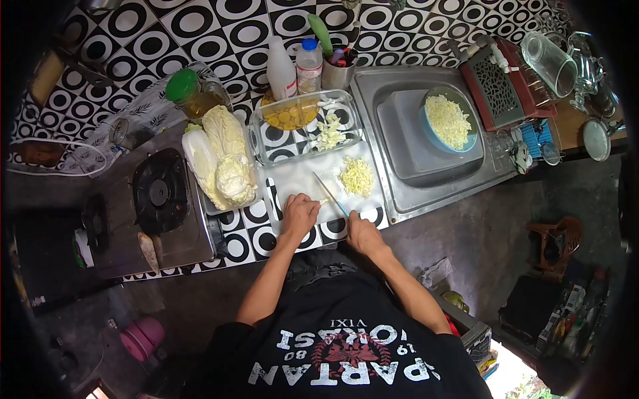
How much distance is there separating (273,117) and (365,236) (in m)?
0.41

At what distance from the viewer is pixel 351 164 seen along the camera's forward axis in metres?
0.56

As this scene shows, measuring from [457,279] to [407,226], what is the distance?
75.9 cm

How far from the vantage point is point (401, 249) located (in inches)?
55.22

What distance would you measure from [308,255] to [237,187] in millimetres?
269

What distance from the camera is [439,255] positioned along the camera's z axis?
1421mm

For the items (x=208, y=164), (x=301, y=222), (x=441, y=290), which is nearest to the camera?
(x=208, y=164)

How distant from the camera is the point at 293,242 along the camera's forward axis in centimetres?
46.6

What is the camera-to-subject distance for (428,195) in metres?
0.57

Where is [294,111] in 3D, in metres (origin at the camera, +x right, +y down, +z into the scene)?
(-0.075, -0.257, 0.553)

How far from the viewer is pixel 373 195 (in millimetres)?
573

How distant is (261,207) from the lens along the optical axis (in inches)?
22.12

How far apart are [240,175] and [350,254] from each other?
35.9cm

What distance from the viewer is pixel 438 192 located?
573 millimetres

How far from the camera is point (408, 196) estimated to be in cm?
57.5

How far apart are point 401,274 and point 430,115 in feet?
1.42

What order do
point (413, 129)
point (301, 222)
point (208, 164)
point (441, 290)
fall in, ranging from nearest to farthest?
point (208, 164) < point (301, 222) < point (413, 129) < point (441, 290)

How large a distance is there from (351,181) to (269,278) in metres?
0.32

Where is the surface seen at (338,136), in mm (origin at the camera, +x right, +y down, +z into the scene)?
(50, -176, 548)

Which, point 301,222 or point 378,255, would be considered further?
point 301,222

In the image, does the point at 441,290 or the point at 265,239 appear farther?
the point at 441,290

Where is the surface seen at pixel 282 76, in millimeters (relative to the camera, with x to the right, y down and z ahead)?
(-90, -292, 414)

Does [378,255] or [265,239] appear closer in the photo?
[378,255]
